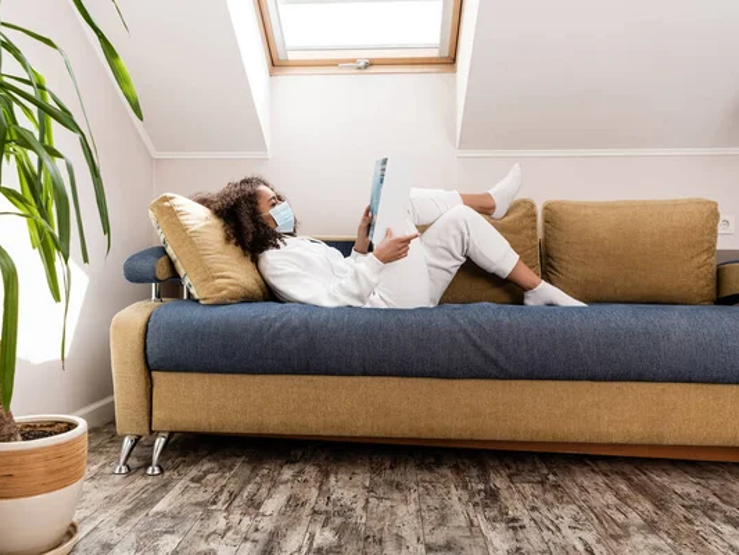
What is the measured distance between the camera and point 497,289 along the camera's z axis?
2.33m

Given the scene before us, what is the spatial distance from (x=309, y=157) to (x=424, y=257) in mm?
1105

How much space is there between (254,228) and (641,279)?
55.7 inches

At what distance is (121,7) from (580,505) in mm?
2359

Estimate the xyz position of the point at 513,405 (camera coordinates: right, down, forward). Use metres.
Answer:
(0.39, 0.35, 1.73)

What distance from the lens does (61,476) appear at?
1.12 meters

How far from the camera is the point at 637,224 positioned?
7.75 feet

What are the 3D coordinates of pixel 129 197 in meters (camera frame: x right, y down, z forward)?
(-1.01, -0.34, 2.65)

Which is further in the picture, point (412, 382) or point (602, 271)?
point (602, 271)

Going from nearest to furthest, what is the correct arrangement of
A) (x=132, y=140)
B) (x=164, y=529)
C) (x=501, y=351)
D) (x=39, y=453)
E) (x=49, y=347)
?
(x=39, y=453)
(x=164, y=529)
(x=501, y=351)
(x=49, y=347)
(x=132, y=140)

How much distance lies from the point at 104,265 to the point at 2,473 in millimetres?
1429

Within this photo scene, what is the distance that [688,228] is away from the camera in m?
2.34

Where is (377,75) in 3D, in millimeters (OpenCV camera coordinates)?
(38, -933, 2927)

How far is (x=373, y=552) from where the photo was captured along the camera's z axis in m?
1.22

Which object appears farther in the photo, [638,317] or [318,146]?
[318,146]

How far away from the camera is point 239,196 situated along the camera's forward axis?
81.6 inches

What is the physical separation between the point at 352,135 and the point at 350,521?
1960 millimetres

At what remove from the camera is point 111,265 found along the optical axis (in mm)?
2460

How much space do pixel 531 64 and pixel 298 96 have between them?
41.5 inches

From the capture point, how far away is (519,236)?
2408 mm

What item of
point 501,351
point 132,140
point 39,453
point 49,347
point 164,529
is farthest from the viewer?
point 132,140

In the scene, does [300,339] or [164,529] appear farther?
[300,339]

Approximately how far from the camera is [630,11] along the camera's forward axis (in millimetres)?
2411
